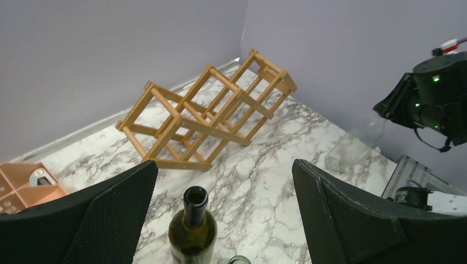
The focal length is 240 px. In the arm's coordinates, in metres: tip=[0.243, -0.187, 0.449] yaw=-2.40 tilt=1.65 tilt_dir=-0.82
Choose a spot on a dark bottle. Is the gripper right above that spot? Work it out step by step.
Dark bottle: pixel (191, 231)
Spot straight below the gripper: below the picture
Error right in the picture ≈ -0.021 m
Error up in the picture ≈ 0.044 m
Picture right, in the arm's axes = (cos(yaw), sin(yaw)) = (cos(-2.40), sin(-2.40)) = (-0.737, -0.675)
Picture up, in the arm's axes = (-sin(yaw), cos(yaw)) = (0.675, -0.737)
Move = error right · picture right + error up · picture up = -0.021 · (-0.737, -0.675) + 0.044 · (0.675, -0.737) = (0.045, -0.018) m
Target = tip + move = (0.243, -0.187) + (0.045, -0.018) = (0.288, -0.205) m
Length of the move = √(0.045² + (-0.018)²) = 0.048 m
Lined up (within 0.02 m)? 0.048 ≥ 0.02, so no
